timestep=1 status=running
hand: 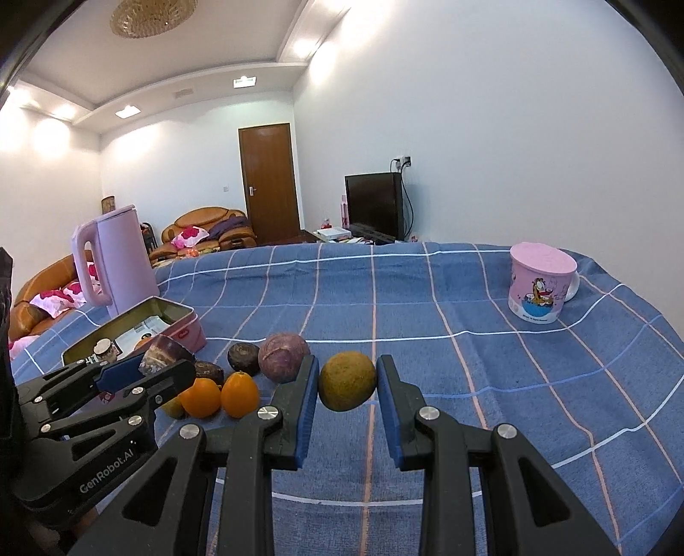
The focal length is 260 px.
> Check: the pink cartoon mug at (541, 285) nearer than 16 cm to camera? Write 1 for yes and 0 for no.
0
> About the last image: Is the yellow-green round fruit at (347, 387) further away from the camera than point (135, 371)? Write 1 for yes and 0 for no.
0
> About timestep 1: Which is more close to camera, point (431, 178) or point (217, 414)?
Point (217, 414).
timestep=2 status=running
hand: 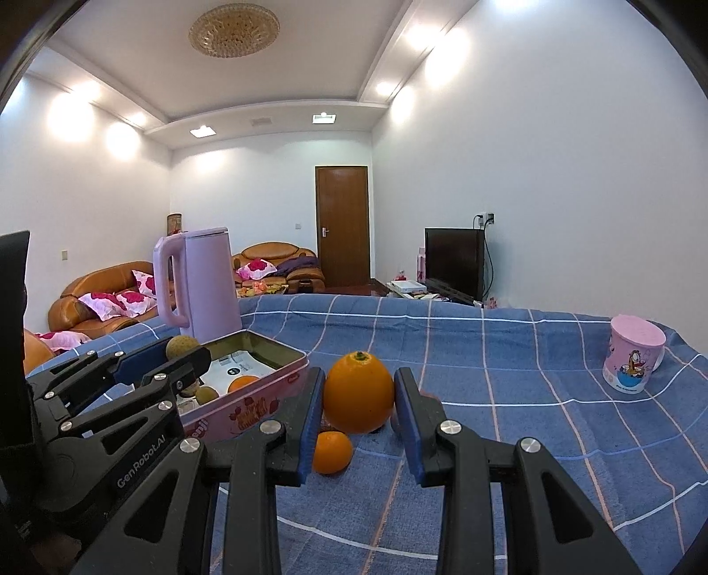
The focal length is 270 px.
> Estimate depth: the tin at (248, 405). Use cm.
24.3 cm.
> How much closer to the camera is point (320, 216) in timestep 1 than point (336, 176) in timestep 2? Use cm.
68.0 cm.
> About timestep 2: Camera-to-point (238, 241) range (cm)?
405.4 cm.
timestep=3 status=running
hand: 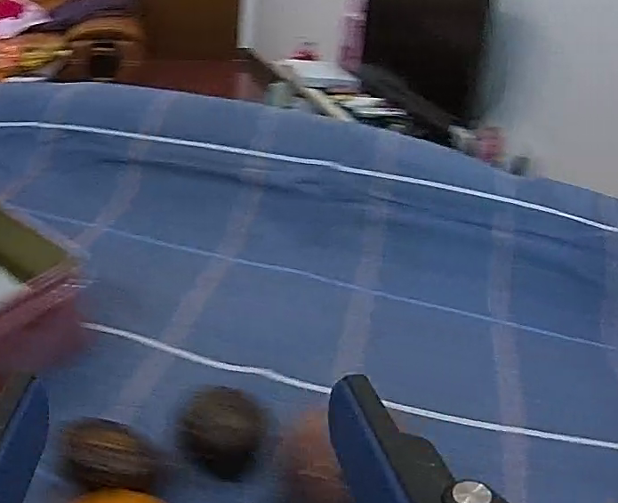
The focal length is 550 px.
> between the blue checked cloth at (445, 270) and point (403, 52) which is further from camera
Point (403, 52).
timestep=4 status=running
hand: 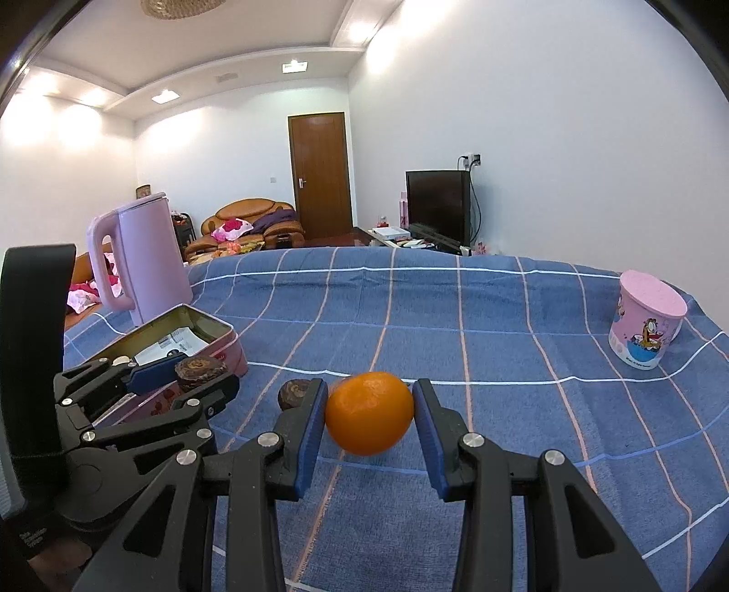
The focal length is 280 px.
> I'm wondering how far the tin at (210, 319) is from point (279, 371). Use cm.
10.5 cm.
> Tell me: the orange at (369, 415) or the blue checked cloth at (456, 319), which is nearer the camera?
The orange.
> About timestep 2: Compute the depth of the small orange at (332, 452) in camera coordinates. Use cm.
18.9 cm.
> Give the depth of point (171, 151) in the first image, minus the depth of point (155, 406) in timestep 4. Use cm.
292.1 cm.
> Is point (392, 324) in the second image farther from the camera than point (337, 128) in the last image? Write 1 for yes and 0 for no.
0
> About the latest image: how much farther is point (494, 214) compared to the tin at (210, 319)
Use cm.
111.3 cm.
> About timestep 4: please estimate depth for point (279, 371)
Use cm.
26.4 cm.
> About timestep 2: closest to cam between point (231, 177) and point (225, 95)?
Point (225, 95).
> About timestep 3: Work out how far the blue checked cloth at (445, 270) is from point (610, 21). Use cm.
118.7 cm.
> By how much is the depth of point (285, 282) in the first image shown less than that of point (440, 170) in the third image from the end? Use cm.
165.7 cm.
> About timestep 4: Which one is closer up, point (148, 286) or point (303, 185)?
Point (148, 286).
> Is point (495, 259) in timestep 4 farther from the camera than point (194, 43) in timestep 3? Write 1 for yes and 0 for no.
0
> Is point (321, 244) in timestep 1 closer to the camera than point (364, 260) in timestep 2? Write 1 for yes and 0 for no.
1
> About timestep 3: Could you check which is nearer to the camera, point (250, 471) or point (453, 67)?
Point (250, 471).
